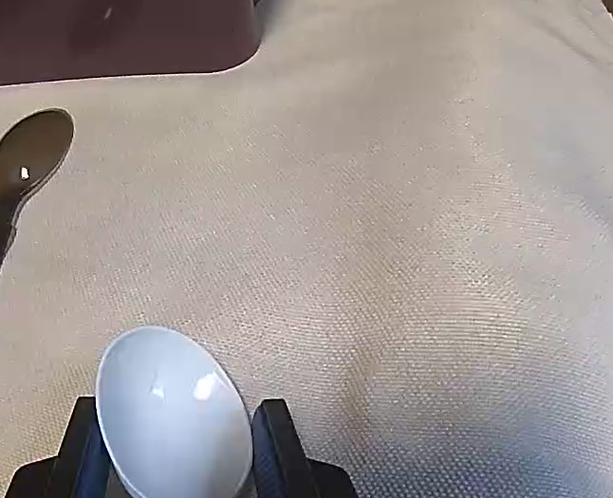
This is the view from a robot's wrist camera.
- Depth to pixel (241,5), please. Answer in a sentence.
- The estimated depth of pixel (241,5) from the camera is 0.196 meters.
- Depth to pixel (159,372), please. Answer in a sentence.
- From the viewpoint of this photo, pixel (159,372) is 0.121 meters away.
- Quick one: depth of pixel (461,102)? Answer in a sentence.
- The camera is separated from pixel (461,102) by 0.177 meters.
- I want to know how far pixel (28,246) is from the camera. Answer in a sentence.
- From the viewpoint of this photo, pixel (28,246) is 0.165 meters away.
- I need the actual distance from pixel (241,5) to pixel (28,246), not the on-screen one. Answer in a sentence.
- A string stretched from pixel (241,5) to pixel (28,246) would measure 0.112 meters.
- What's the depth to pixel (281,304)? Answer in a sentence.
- The distance from the camera to pixel (281,304) is 0.145 meters.
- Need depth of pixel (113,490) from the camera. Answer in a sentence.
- Pixel (113,490) sits 0.118 meters from the camera.
